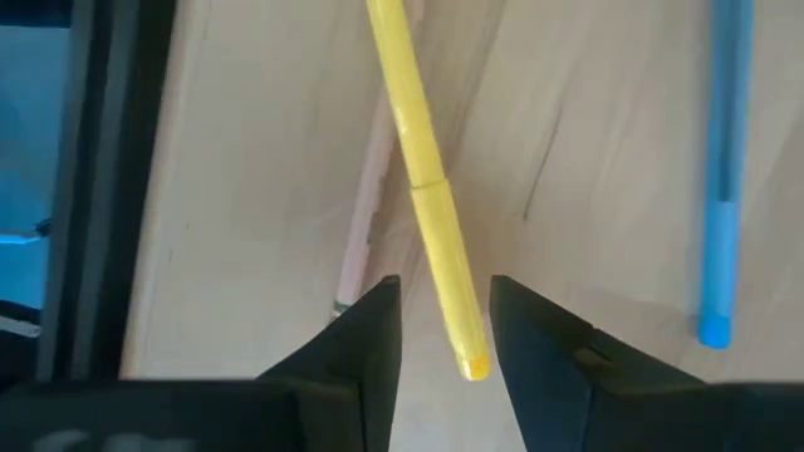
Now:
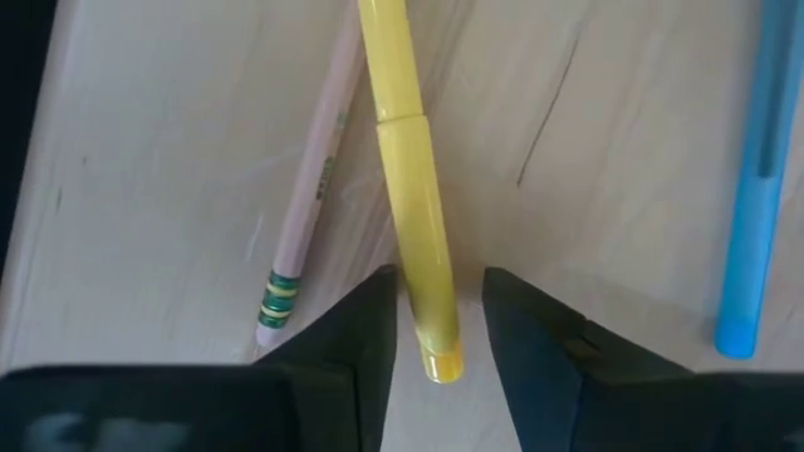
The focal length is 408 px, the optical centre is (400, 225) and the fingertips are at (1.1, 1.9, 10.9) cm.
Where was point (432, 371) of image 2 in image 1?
[465, 370]
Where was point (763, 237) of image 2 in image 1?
[727, 251]
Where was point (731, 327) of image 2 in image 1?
[711, 323]
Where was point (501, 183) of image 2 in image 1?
[512, 215]
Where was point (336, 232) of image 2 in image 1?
[383, 266]
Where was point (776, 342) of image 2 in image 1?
[749, 333]
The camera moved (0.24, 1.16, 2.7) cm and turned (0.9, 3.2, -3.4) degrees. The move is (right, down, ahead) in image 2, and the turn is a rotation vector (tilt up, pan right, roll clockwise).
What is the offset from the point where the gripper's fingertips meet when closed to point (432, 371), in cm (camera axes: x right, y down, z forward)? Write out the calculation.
Match in image 1: (465, 370)
Lens distortion: small
With the camera's turn undone = (465, 370) rotated by (-0.9, -3.2, 3.4) degrees = (433, 379)
Disparity in y = 379 - 371 = 8 px, too small to triangulate
Estimated depth ~ 9.3 cm
Right of the camera = (x - centre x) * depth / focal length = (432 - 400) * 9.3 / 408 = 0.7 cm
Down from the camera = (y - centre y) * depth / focal length = (371 - 225) * 9.3 / 408 = 3.3 cm
Offset = (right, down, depth) - fingertips = (0.7, 3.3, 9.3) - (1.1, 1.9, 10.9) = (-0.4, 1.4, -1.6) cm
Would closing now pinch that exact spot? yes
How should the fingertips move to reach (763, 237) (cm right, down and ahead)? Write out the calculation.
Match in image 1: (727, 251)
Lens distortion: small
With the camera's turn undone = (727, 251) rotated by (-0.9, -3.2, 3.4) degrees = (689, 274)
Disparity in x = 689 - 763 = -74 px
Pixels from centre = 689 - 400 = 289 px
Depth = (focal length * move right - pixels from centre * move ahead) / disparity = (408 * 0.24 - 289 * 2.7) / (-74) = (97.92 - 780.3) / (-74) = -682.38 / (-74) = 9.2 cm
Right of the camera = (x - centre x) * depth / focal length = (763 - 400) * 9.2 / 408 = 8.2 cm
Down from the camera = (y - centre y) * depth / focal length = (237 - 225) * 9.2 / 408 = 0.3 cm
Offset = (right, down, depth) - fingertips = (8.2, 0.3, 9.2) - (1.1, 1.9, 10.9) = (7.1, -1.6, -1.7) cm
Would closing now pinch that exact spot? no
